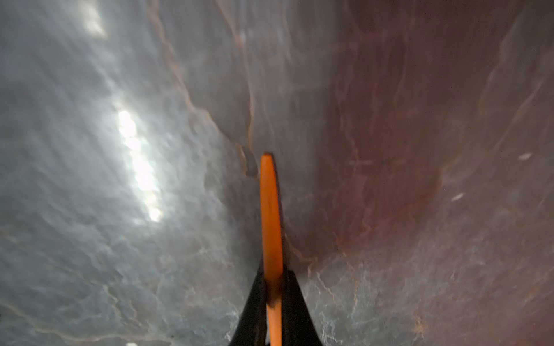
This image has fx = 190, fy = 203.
1. From where this photo was taken, how far away is point <336, 204>? Give it in inches.
As far as I can tell, point <336, 204> is 3.1 in from the camera.
2. From where this photo was taken, how far away is the handle seen at <271, 209>? Give it in inches.
As far as I can tell, the handle seen at <271, 209> is 2.8 in from the camera.
3. From where this photo was taken, how far away is point <303, 216>? Give it in inches.
As far as I can tell, point <303, 216> is 3.1 in from the camera.
